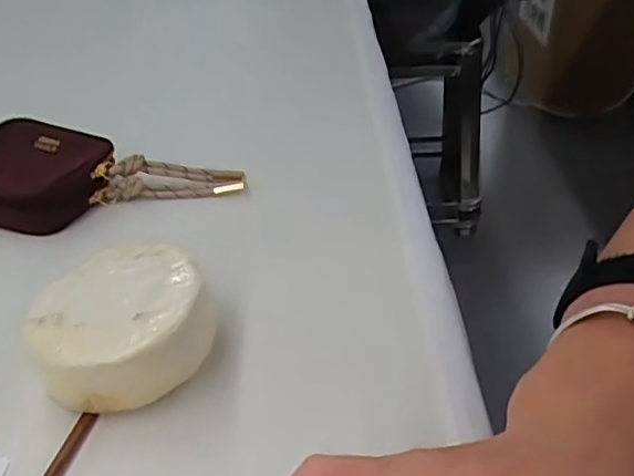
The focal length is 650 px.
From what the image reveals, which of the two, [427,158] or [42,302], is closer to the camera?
[42,302]

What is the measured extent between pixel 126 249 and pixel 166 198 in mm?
117

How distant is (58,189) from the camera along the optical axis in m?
0.454

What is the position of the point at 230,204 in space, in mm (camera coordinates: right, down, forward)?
(-65, -25, 480)

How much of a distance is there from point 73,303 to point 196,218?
0.494ft

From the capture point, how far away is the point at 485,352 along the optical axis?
1.825 metres

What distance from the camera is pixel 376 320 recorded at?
454 mm

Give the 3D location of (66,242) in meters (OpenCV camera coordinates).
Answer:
(-0.181, 0.004, 0.461)

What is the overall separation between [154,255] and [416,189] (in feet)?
0.733

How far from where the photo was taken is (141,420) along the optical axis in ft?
1.059

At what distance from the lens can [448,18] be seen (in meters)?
1.637

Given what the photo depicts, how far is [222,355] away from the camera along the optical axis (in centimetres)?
37.2

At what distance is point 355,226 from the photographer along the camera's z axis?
1.622 feet

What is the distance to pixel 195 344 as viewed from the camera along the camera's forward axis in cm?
33.4

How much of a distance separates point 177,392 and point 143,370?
33 mm

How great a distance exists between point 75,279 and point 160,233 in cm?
12.2

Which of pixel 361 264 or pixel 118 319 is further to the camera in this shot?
pixel 361 264

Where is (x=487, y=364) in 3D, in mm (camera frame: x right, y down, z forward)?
(475, 354, 1821)

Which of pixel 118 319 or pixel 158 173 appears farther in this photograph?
pixel 158 173

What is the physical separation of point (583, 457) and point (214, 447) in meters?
0.208

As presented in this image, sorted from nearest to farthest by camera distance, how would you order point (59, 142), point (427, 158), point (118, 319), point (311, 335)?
1. point (118, 319)
2. point (311, 335)
3. point (59, 142)
4. point (427, 158)

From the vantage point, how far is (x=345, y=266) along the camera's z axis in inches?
18.40

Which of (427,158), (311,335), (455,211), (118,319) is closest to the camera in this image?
(118,319)
